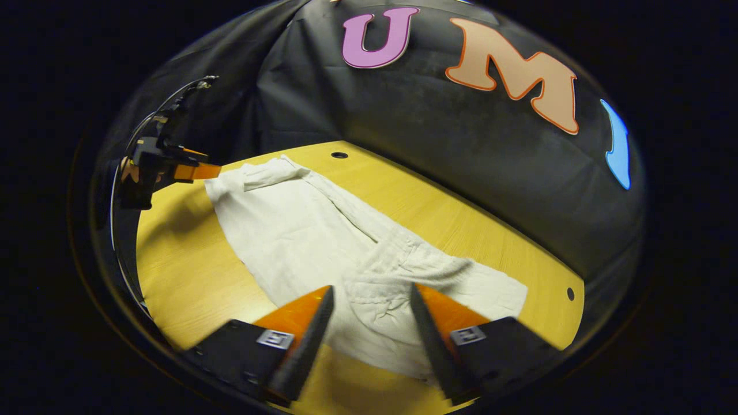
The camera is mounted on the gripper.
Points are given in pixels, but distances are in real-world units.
The Euclidean distance from pixel (406, 95) to pixel (277, 90) measures 63 cm.
The Euclidean distance from pixel (327, 123) to pixel (388, 170) measures 33 cm.
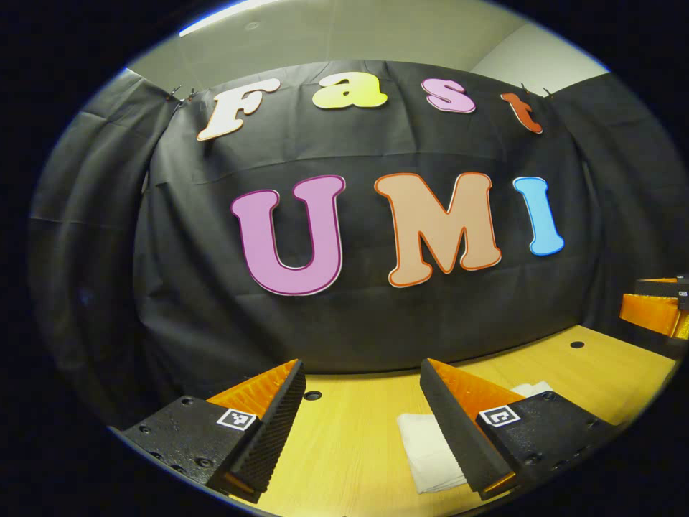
The Euclidean distance from the pale yellow wooden tabletop at pixel (349, 430) to pixel (324, 230) measures 54 cm.
The Euclidean distance from pixel (187, 299) to pixel (422, 235) measures 70 cm.
